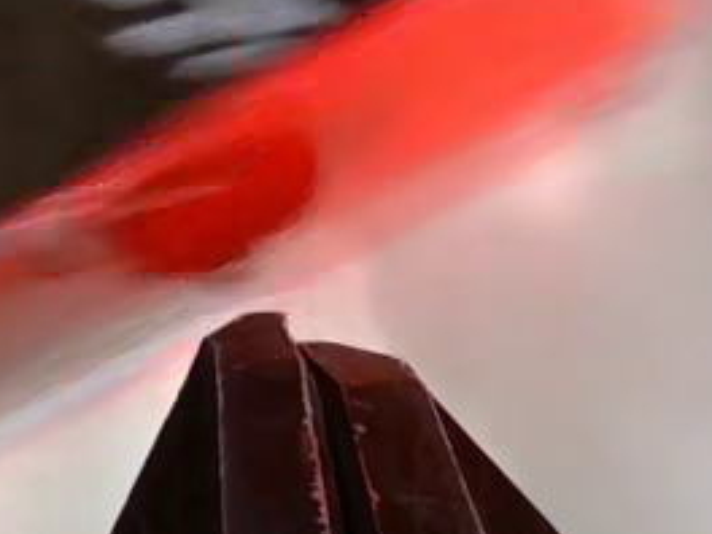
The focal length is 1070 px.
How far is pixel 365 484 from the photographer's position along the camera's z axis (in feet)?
0.236

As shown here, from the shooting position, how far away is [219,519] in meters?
0.067

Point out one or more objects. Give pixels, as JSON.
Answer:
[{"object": "red wall", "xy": [203, 195]}]

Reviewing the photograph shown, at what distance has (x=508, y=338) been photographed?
13.7 centimetres

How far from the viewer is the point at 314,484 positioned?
71 millimetres
